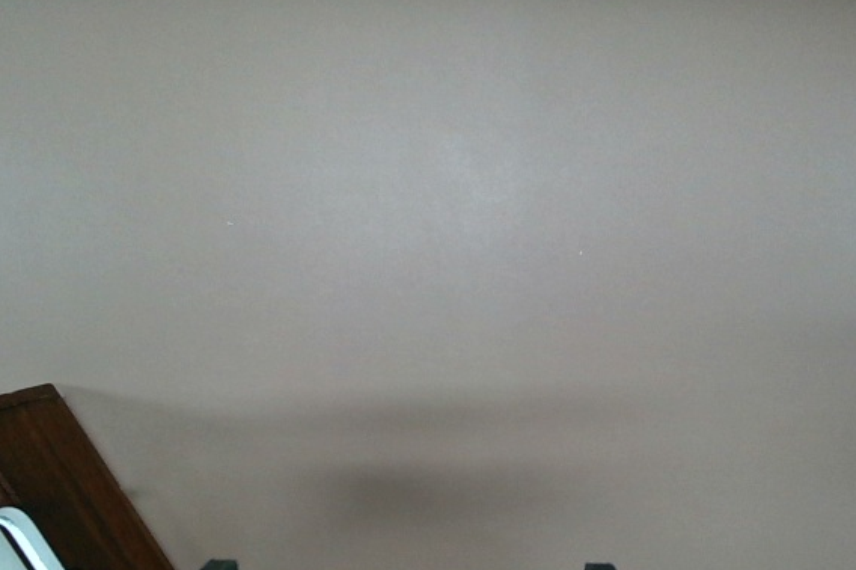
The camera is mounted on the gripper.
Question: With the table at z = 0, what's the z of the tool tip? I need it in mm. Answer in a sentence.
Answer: I'd estimate 402 millimetres.

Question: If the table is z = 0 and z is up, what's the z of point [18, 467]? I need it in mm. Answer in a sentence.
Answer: It's 97 millimetres up.

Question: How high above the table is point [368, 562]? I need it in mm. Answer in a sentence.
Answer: Its height is 0 millimetres.

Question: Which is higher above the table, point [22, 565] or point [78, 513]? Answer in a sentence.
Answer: It's point [22, 565].

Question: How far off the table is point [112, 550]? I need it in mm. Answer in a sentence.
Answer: Its height is 70 millimetres.

